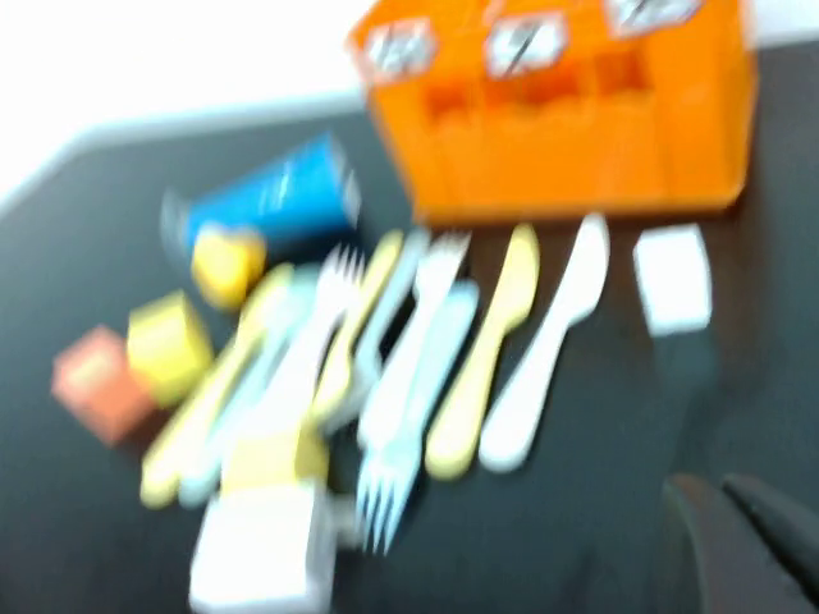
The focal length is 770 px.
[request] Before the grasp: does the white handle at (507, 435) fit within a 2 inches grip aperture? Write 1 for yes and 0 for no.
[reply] 1
